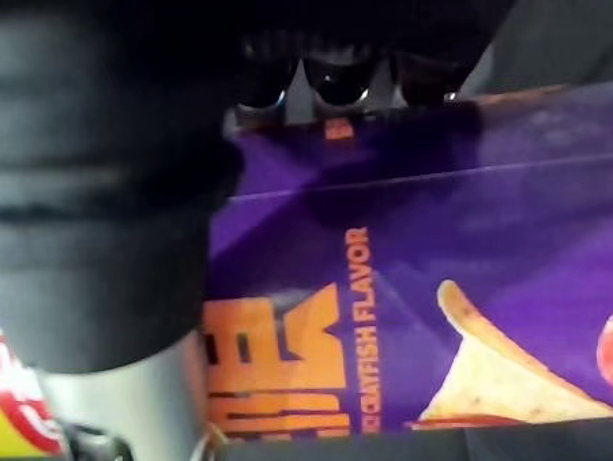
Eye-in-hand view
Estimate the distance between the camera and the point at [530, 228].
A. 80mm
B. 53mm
A
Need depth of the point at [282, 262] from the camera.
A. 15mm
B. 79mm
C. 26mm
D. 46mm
B
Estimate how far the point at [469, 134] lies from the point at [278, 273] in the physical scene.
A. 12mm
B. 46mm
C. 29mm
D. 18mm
B
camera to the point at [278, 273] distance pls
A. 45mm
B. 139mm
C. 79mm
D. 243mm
C
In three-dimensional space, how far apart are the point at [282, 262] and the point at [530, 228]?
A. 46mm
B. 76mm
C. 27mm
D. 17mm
A
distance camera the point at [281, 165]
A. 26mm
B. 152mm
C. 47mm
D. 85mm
D
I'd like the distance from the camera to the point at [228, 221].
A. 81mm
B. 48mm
A
